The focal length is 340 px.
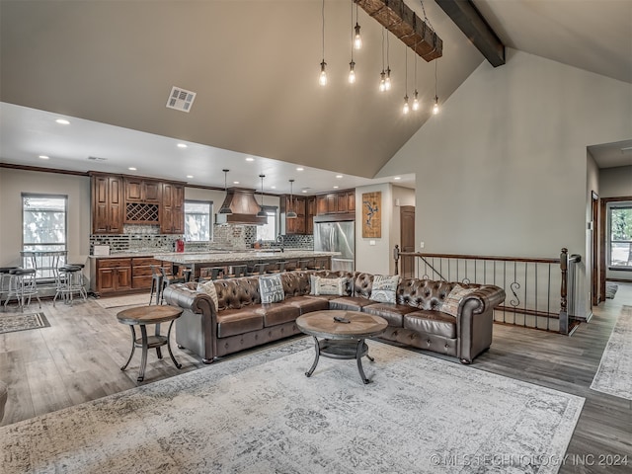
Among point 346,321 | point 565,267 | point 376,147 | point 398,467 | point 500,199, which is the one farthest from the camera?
point 376,147

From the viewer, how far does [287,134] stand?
563cm

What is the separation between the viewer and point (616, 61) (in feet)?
13.9

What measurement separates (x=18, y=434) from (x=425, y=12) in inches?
234

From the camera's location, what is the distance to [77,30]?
3.17 metres

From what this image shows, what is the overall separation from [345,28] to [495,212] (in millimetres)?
3976

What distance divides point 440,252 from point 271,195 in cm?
604

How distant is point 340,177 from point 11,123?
5728 mm

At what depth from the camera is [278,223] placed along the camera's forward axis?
11328 mm

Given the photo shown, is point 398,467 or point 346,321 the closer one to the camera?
point 398,467

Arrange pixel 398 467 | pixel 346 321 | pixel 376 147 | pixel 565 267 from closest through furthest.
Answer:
1. pixel 398 467
2. pixel 346 321
3. pixel 565 267
4. pixel 376 147

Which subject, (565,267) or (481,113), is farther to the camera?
(481,113)

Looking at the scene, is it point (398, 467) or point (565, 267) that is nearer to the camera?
point (398, 467)

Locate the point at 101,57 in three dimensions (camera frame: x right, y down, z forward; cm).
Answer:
(-222, -185, 347)

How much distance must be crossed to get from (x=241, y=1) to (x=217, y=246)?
7.04 metres

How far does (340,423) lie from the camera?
247 cm

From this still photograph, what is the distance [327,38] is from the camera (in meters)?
4.38

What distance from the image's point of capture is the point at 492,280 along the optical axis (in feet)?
19.7

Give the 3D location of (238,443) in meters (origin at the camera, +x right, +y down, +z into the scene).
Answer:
(-0.52, 1.38, 2.24)

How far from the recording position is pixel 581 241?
5.15 meters

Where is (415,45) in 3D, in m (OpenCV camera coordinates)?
(1.18, -2.27, 4.00)

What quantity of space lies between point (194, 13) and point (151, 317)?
3.12 m

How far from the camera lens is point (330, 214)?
10.2 meters
